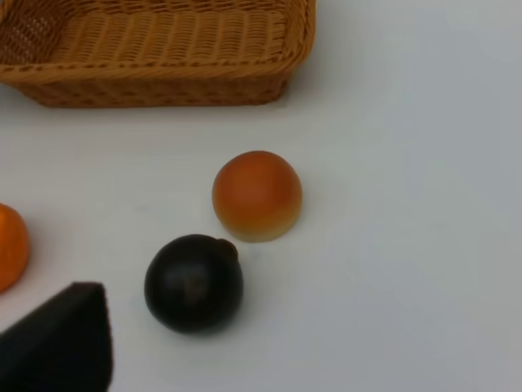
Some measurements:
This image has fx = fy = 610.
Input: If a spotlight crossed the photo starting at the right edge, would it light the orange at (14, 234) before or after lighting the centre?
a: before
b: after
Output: b: after
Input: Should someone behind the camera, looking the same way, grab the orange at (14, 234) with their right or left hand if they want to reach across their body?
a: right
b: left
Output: a: right
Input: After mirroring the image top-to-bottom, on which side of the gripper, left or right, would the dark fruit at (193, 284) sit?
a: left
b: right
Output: a: left
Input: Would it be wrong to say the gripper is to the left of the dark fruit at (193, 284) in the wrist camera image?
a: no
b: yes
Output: b: yes
